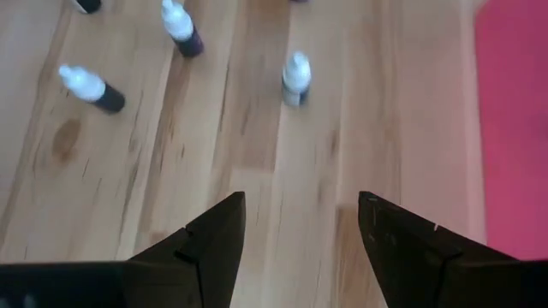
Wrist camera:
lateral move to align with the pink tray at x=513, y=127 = 6.2 in to the right.
